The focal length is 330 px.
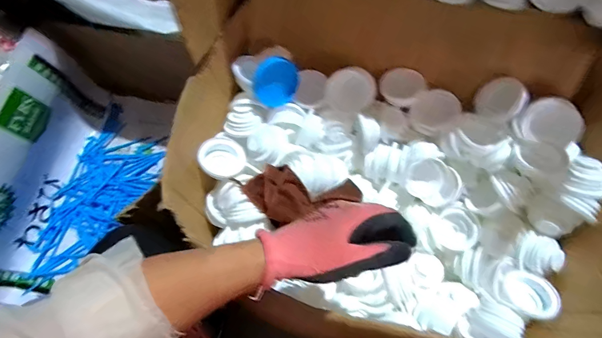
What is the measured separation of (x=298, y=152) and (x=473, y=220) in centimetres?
32.1

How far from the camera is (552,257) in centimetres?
50.4

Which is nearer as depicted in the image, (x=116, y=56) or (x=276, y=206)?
(x=276, y=206)

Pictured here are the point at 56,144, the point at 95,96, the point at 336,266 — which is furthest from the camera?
the point at 95,96

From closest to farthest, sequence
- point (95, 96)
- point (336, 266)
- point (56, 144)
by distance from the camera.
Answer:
1. point (336, 266)
2. point (56, 144)
3. point (95, 96)

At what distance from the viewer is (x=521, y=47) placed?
1.874 feet

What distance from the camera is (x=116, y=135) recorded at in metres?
0.855

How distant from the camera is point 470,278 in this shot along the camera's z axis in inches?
20.57

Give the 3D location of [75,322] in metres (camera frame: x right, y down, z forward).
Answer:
(-0.177, 0.120, 0.261)

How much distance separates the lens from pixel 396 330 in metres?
0.370

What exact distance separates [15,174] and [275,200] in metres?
0.606

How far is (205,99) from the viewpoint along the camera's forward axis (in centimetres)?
52.8

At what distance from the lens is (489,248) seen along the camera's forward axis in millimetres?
545

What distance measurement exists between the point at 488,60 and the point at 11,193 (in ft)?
3.130

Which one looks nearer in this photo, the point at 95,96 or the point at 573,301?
the point at 573,301

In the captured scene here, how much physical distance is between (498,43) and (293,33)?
1.189ft

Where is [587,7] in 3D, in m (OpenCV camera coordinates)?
(0.406, -0.230, 0.472)

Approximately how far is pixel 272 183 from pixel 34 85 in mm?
600

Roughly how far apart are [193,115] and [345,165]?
0.269m

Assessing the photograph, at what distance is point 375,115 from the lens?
0.589 metres

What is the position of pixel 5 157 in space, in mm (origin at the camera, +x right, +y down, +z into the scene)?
(-595, -24, 670)

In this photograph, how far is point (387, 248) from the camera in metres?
0.289

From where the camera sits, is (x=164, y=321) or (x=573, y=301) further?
(x=573, y=301)
